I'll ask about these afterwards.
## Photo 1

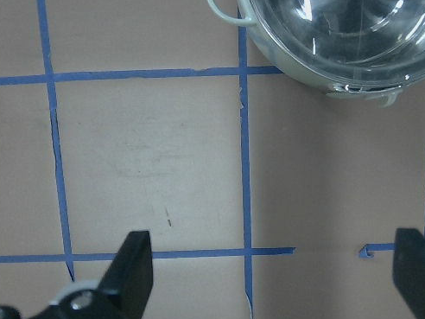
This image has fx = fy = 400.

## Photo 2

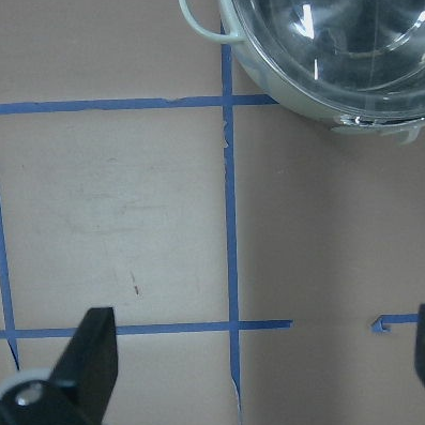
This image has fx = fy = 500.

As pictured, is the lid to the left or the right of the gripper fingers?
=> right
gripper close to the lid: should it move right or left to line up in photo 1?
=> right
